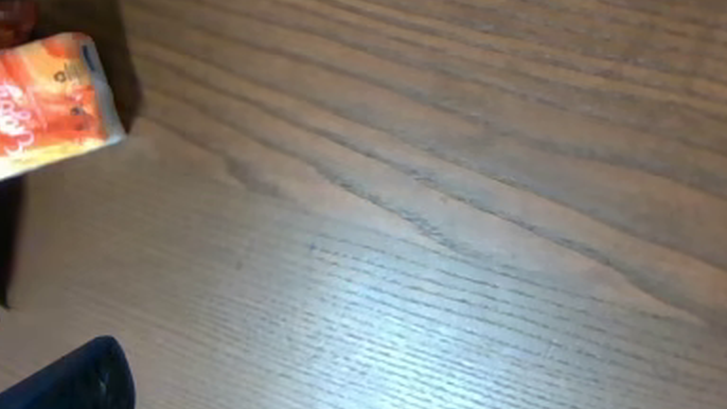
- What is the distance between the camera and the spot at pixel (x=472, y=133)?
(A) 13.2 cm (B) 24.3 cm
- B
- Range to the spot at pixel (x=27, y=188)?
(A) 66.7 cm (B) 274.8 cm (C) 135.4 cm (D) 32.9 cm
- D
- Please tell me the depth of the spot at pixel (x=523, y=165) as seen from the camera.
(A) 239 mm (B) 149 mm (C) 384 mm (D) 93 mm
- A
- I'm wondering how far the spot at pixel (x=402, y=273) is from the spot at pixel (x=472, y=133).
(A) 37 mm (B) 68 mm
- B
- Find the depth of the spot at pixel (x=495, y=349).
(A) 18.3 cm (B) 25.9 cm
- B
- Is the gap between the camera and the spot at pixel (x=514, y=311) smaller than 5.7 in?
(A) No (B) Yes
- A
